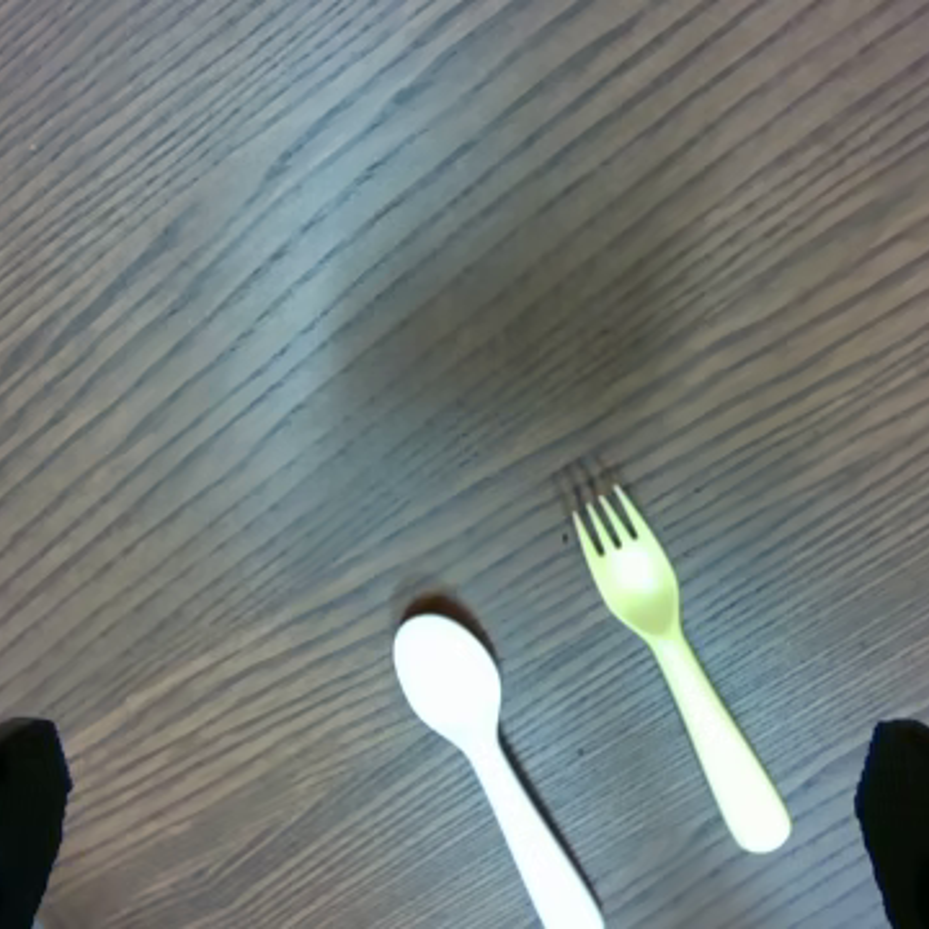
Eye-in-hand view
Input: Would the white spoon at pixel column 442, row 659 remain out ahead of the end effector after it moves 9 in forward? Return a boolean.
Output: false
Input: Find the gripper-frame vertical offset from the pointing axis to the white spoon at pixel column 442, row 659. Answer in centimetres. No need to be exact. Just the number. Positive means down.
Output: 11
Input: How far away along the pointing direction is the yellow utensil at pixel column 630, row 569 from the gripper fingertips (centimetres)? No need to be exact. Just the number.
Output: 17
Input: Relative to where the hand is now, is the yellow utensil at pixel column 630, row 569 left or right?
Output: right
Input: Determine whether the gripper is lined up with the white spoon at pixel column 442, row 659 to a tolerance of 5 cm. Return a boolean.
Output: false
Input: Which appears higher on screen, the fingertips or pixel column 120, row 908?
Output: the fingertips
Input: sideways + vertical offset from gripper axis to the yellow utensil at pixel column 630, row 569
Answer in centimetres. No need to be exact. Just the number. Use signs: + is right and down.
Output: (6, 8)
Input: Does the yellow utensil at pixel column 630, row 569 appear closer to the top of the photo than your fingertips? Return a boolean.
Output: true
